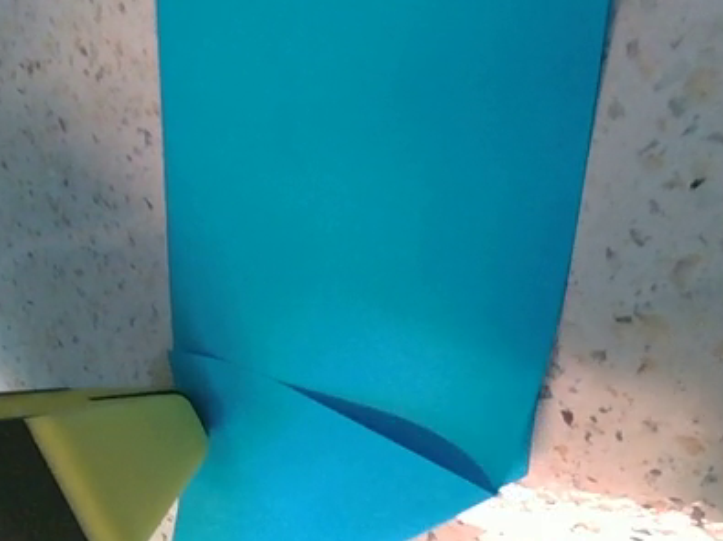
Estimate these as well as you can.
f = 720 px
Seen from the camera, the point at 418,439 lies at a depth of 0.13 m.
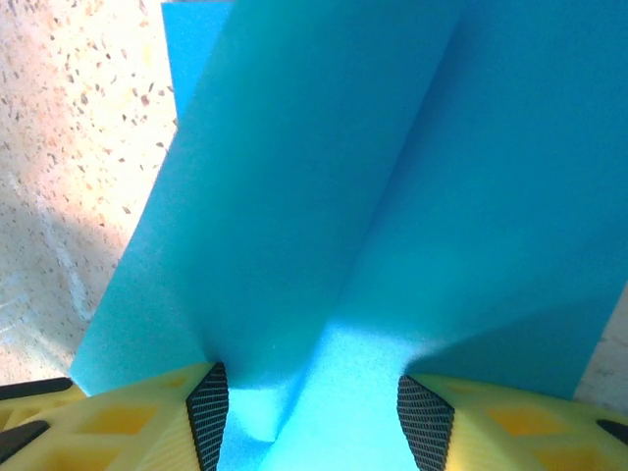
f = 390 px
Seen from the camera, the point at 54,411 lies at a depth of 0.07 m.
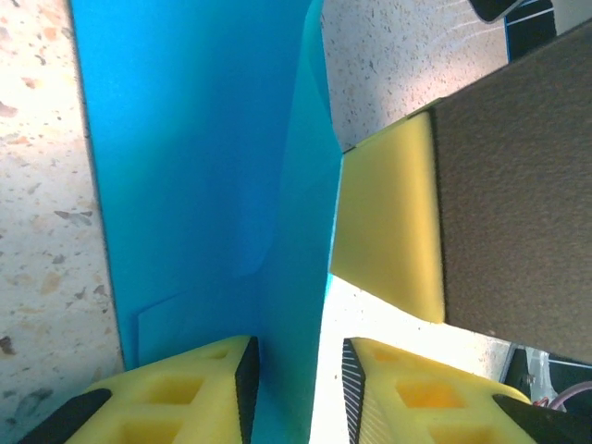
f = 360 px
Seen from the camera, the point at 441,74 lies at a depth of 0.26 m.
